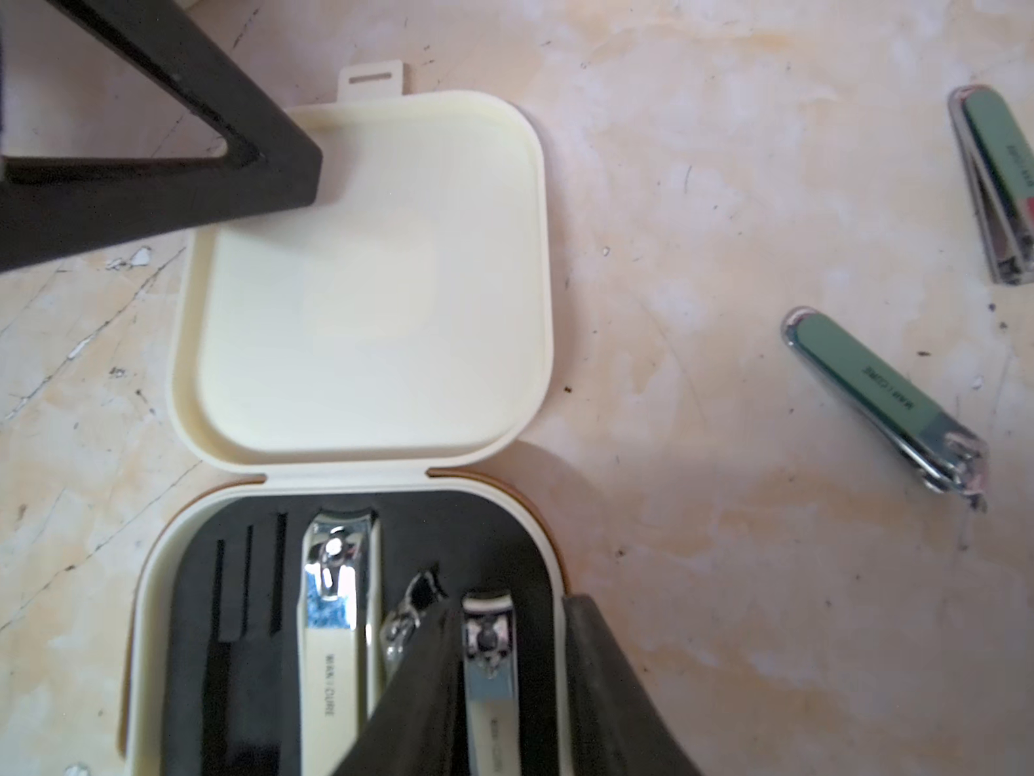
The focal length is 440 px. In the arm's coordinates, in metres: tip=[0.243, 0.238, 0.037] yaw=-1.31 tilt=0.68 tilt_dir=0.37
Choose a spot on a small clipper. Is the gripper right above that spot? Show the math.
Small clipper: pixel (488, 653)
Where the gripper would land: (509, 624)
Gap right in the picture ≈ -0.006 m
Gap up in the picture ≈ -0.007 m
Picture right, in the arm's axes = (cos(yaw), sin(yaw)) = (cos(-1.31), sin(-1.31)) = (0.258, -0.966)
Picture up, in the arm's axes = (-sin(yaw), cos(yaw)) = (0.966, 0.258)
Move = gap right · picture right + gap up · picture up = -0.006 · (0.258, -0.966) + (-0.007) · (0.966, 0.258) = (-0.008, 0.004) m
Target = tip + move = (0.243, 0.238) + (-0.008, 0.004) = (0.235, 0.242) m
Length of the move = √((-0.008)² + 0.004²) = 0.009 m
Lined up (within 0.02 m)? 0.009 < 0.02, so yes
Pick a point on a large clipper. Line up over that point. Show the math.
Large clipper: pixel (337, 612)
Where the gripper would land: (509, 624)
Gap right in the picture ≈ -0.043 m
Gap up in the picture ≈ 0.002 m
Picture right, in the arm's axes = (cos(yaw), sin(yaw)) = (cos(-1.31), sin(-1.31)) = (0.258, -0.966)
Picture up, in the arm's axes = (-sin(yaw), cos(yaw)) = (0.966, 0.258)
Move = gap right · picture right + gap up · picture up = -0.043 · (0.258, -0.966) + 0.002 · (0.966, 0.258) = (-0.009, 0.042) m
Target = tip + move = (0.243, 0.238) + (-0.009, 0.042) = (0.234, 0.280) m
Length of the move = √((-0.009)² + 0.042²) = 0.043 m
Lined up before the move (within 0.02 m)? 0.043 ≥ 0.02, so no
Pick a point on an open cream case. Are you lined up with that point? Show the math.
Open cream case: pixel (370, 272)
Where the gripper would land: (509, 624)
Gap right in the picture ≈ -0.045 m
Gap up in the picture ≈ 0.091 m
Picture right, in the arm's axes = (cos(yaw), sin(yaw)) = (cos(-1.31), sin(-1.31)) = (0.258, -0.966)
Picture up, in the arm's axes = (-sin(yaw), cos(yaw)) = (0.966, 0.258)
Move = gap right · picture right + gap up · picture up = -0.045 · (0.258, -0.966) + 0.091 · (0.966, 0.258) = (0.076, 0.067) m
Target = tip + move = (0.243, 0.238) + (0.076, 0.067) = (0.319, 0.305) m
Length of the move = √(0.076² + 0.067²) = 0.101 m
Lined up (within 0.02 m)? 0.101 ≥ 0.02, so no
